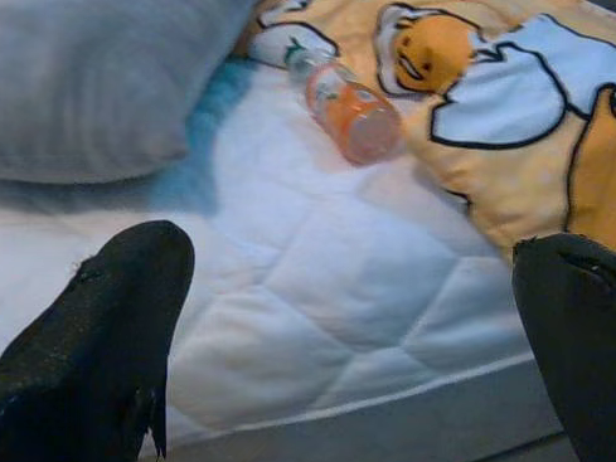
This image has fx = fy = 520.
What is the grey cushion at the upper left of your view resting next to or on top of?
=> The grey cushion is resting on the white quilted surface, next to some blue fabric.
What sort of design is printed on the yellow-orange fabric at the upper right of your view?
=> Cartoon characters with black outlines
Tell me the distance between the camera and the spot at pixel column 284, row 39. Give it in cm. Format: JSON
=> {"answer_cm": 57.2}
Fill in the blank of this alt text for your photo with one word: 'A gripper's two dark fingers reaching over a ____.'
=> Bed
